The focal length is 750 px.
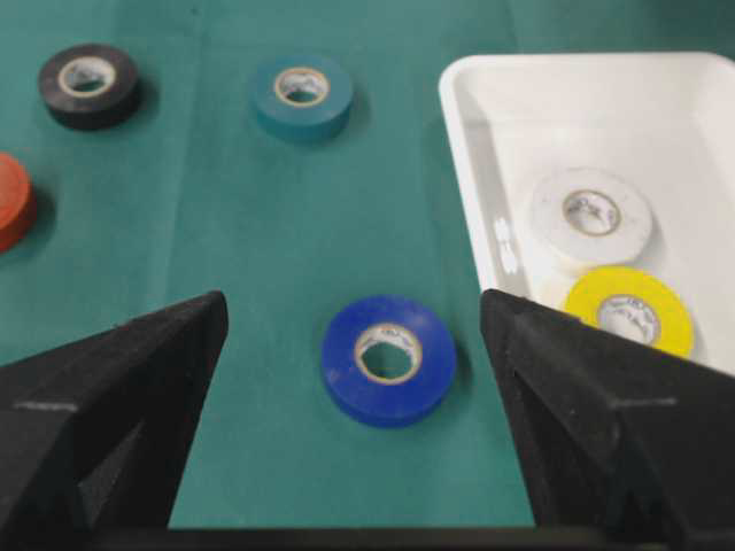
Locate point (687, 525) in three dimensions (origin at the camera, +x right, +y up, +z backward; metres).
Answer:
(0.034, -0.025, -0.078)

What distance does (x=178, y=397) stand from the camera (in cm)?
13.2

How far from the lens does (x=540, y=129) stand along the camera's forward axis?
1.719 feet

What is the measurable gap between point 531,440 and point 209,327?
63 mm

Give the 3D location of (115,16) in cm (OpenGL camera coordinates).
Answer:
(-18.5, 19.9, -55.2)

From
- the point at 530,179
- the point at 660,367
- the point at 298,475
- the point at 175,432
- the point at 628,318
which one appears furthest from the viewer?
the point at 530,179

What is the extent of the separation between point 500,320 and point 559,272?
1.102 ft

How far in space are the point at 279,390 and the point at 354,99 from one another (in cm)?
22.7

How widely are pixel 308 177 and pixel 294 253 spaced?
6.0cm

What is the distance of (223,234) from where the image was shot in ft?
1.505

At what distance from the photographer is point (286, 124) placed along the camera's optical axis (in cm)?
48.9

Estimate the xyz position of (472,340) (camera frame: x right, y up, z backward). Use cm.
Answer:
(6.2, -3.2, -43.4)

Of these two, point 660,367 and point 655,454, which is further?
point 660,367

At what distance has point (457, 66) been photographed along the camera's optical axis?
1.614ft

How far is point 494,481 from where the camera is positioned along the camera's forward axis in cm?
39.1

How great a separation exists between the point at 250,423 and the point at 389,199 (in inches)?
6.82

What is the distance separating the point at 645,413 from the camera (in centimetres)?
8.7

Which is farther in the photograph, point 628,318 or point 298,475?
point 628,318

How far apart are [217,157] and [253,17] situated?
0.460 ft

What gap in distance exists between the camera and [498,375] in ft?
0.468

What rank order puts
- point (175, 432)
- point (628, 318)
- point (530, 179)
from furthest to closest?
point (530, 179) → point (628, 318) → point (175, 432)

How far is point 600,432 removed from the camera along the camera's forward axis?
0.308 feet

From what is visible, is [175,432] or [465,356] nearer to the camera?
[175,432]
